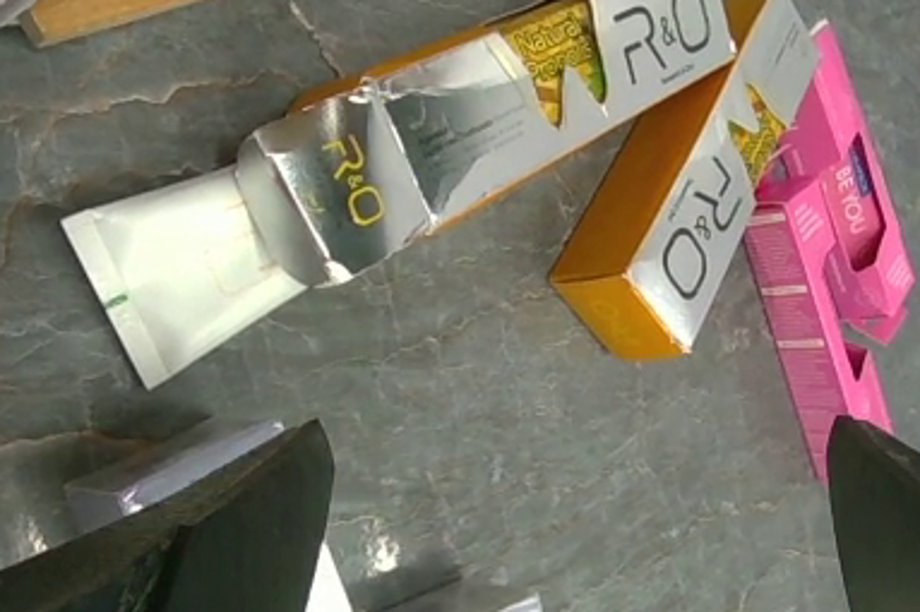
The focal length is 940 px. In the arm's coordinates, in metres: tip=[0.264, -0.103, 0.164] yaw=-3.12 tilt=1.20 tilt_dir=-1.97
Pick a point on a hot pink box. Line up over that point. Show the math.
Hot pink box: at (827, 145)
Spot straight below the gripper: (174, 453)
Offset right in the picture ~ 0.316 m
Offset up in the picture ~ 0.156 m
Picture right, in the arm's axes = (cos(yaw), sin(yaw)) = (cos(-3.12), sin(-3.12)) = (-1.000, -0.022)
Picture up, in the arm's axes = (-sin(yaw), cos(yaw)) = (0.022, -1.000)
Move = offset right * picture right + offset up * picture up = 0.316 * (-1.000, -0.022) + 0.156 * (0.022, -1.000) = (-0.313, -0.163) m
New position = tip + move = (0.264, -0.103) + (-0.313, -0.163) = (-0.049, -0.266) m
Length of the move = sqrt((-0.313)**2 + (-0.163)**2) = 0.353 m
Lined up before the move (within 0.02 m)? 0.353 >= 0.02, so no
